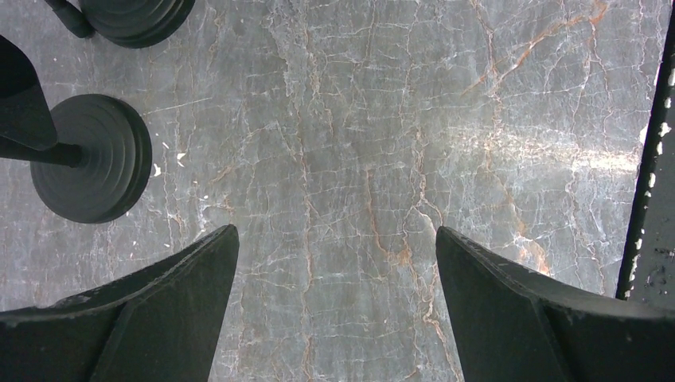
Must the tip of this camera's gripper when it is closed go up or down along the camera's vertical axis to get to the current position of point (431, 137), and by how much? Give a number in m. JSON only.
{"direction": "up", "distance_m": 0.058}

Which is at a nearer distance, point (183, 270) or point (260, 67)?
point (183, 270)

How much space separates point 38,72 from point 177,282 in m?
0.360

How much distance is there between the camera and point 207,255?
0.113 meters

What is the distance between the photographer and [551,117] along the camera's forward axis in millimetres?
231

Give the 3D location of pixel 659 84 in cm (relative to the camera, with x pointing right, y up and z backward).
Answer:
(20.3, 6.9, -21.9)

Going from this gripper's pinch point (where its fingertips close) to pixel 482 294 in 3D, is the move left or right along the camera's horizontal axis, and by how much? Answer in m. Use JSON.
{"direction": "right", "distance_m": 0.043}

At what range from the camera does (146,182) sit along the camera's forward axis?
29.2cm

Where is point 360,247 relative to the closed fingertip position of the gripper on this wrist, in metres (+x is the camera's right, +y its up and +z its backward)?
(0.015, -0.022, -0.104)

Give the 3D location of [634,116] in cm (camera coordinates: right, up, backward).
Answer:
(18.9, 4.9, -22.1)

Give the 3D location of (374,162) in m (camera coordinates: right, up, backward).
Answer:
(0.023, 0.022, -0.254)

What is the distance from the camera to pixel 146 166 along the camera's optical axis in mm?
288

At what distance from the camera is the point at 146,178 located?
0.290 m

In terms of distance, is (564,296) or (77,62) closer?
(564,296)

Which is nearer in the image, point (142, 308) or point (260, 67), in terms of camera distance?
point (142, 308)

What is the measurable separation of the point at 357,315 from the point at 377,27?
0.214 m

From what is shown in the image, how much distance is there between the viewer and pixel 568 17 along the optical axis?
231 millimetres

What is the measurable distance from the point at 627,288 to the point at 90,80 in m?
0.451

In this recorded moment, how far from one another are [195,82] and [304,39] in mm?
99

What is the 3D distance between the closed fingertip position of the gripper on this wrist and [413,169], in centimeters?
11.7

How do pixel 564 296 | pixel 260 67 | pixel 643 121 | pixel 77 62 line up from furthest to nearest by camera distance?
pixel 77 62
pixel 260 67
pixel 643 121
pixel 564 296

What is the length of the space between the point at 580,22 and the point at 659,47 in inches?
1.93

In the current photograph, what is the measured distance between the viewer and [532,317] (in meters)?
0.075

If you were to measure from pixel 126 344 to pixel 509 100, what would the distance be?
9.82 inches

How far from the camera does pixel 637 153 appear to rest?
0.220 meters

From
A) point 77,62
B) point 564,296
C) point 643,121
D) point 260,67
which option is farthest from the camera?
point 77,62

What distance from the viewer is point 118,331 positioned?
6.8 centimetres
